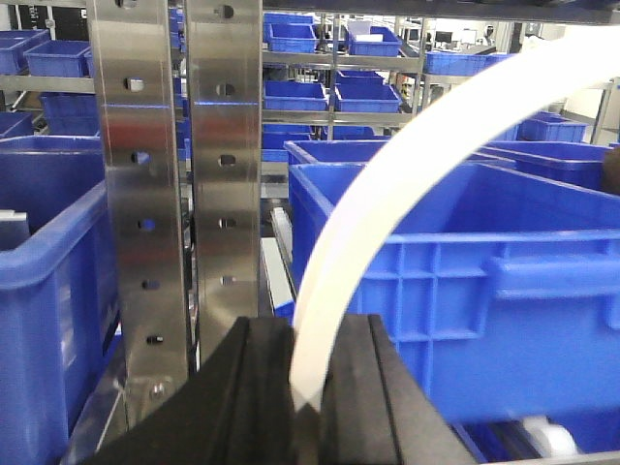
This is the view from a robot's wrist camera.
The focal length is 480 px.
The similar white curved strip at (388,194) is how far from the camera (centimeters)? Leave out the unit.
9.0
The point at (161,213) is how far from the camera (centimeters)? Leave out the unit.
32.9
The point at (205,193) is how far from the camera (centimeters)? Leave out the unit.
33.4
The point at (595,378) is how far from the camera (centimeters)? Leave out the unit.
40.3
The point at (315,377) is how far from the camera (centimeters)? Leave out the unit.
9.3
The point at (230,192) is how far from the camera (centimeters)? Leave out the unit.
33.6
